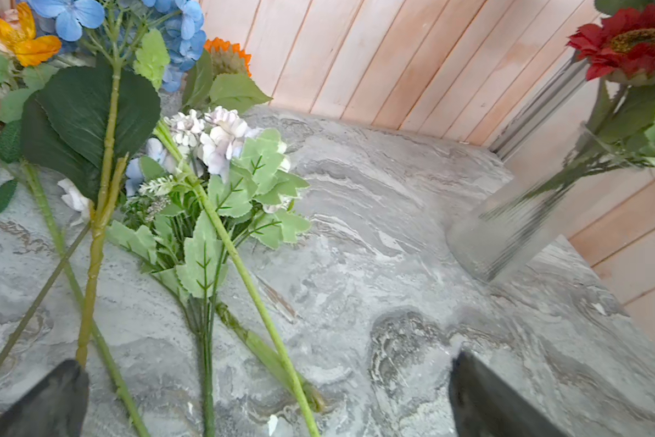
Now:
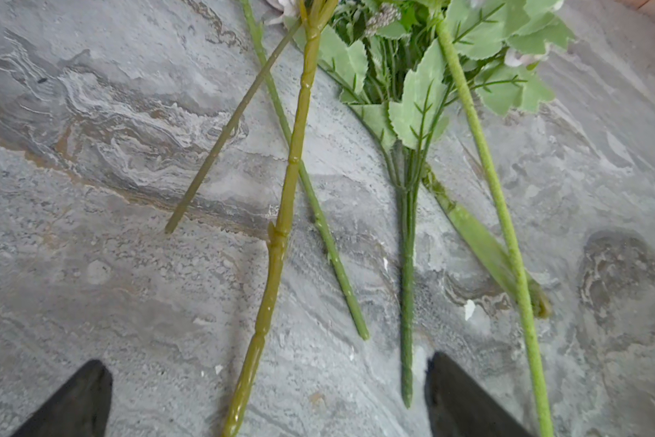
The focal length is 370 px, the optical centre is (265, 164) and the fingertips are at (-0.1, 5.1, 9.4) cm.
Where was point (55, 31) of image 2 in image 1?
out of view
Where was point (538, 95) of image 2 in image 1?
[295, 228]
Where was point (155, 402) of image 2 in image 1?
out of view
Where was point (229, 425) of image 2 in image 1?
out of view
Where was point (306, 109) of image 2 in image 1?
[93, 294]
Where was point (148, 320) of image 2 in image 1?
out of view
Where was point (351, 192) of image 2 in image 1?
[155, 350]
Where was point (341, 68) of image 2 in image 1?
[135, 247]
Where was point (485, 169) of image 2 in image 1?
[259, 298]
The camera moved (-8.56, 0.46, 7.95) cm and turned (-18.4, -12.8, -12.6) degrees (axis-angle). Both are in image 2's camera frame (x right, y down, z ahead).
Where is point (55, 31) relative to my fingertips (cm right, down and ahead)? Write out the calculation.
In image 1: out of view, so can't triangulate
Depth ≈ 20.6 cm
Right of the camera ≈ -11.7 cm
Down from the camera ≈ -7.0 cm
Offset = (right, down, depth) - fingertips = (-11.7, -7.0, 20.6) - (-0.1, 5.1, 9.4) = (-11.6, -12.1, 11.2) cm
Between the fingers? no
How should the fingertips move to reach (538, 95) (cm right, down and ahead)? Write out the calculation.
In image 1: (295, 228)
Lens distortion: small
With the camera's turn undone = (295, 228) rotated by (18.4, 12.8, 12.6) degrees = (379, 123)
Shift in x = 379 - 538 = -159 px
Pixels from centre = 379 - 265 = 114 px
Depth = (focal length * move right - pixels from centre * move ahead) / shift = (370 * (-8.56) - 114 * 7.95) / (-159) = (-3167.2 - 906.3) / (-159) = -4073.5 / (-159) = 25.6 cm
Right of the camera ≈ 19.0 cm
Down from the camera ≈ -4.5 cm
Offset = (right, down, depth) - fingertips = (19.0, -4.5, 25.6) - (-0.1, 5.1, 9.4) = (19.1, -9.6, 16.2) cm
Between the fingers? no
